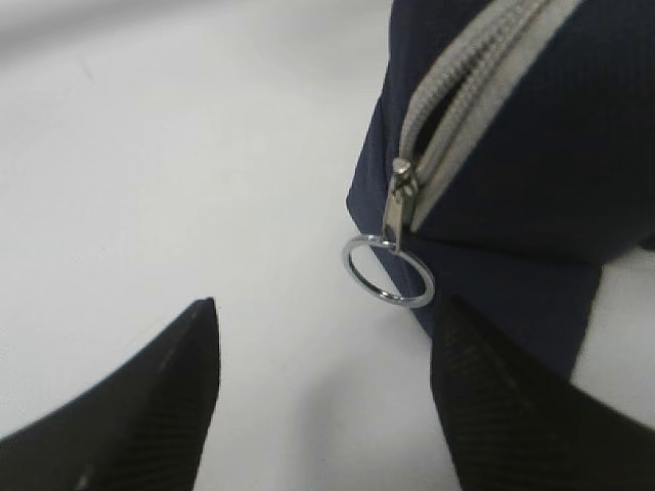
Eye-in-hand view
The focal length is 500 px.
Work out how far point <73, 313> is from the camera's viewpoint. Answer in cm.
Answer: 23.3 centimeters
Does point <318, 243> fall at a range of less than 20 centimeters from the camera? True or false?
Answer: false
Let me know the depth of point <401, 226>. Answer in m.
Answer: 0.143 meters
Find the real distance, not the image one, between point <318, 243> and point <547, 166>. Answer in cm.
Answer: 15.7 centimeters
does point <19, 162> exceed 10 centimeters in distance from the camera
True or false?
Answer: true
